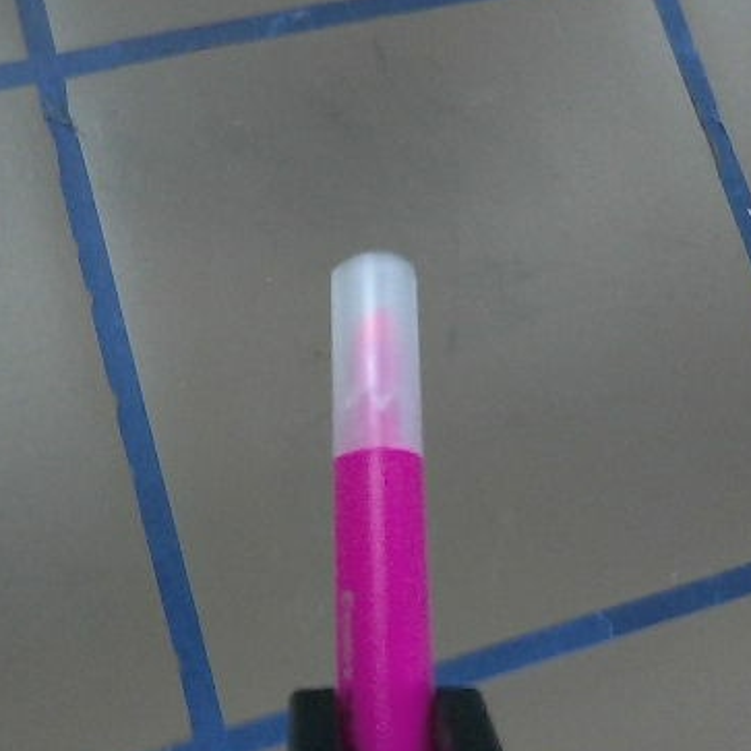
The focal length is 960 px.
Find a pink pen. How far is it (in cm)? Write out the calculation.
Position in the image: (385, 675)
Edge pixels: (338, 580), (425, 577)
Size in pixels = √((425 - 338)² + (580 - 577)²) = 87 px
Actual size ≈ 1.4 cm
Depth = focal length · actual size / size in pixels = 960 · 1.4 / 87 = 15.4 cm
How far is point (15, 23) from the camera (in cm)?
34.6
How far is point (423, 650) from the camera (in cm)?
15.3
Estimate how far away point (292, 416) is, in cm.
32.8
